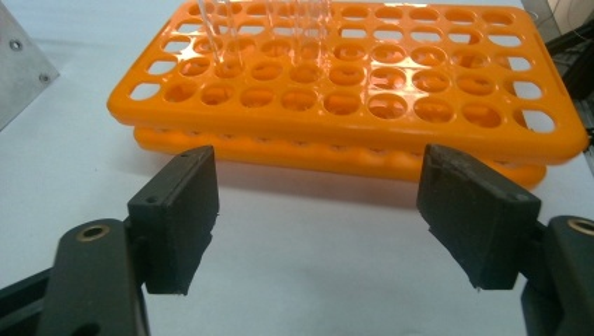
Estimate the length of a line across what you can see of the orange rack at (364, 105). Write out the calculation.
Physical size ≈ 24.0 cm
Edge pixels: (127, 73), (570, 100)
Size in pixels = √((570 - 127)² + (100 - 73)²) = 444 px
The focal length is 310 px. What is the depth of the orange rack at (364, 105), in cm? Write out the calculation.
Distance from the camera = focal length × physical size / size in pixels = 310 × 24.0 / 444 = 16.8 cm
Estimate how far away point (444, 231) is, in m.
0.09
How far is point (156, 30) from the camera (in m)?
0.31
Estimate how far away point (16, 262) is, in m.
0.17
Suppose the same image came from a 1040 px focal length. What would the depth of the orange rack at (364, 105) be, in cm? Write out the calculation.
Distance from the camera = focal length × physical size / size in pixels = 1040 × 24.0 / 444 = 56.2 cm
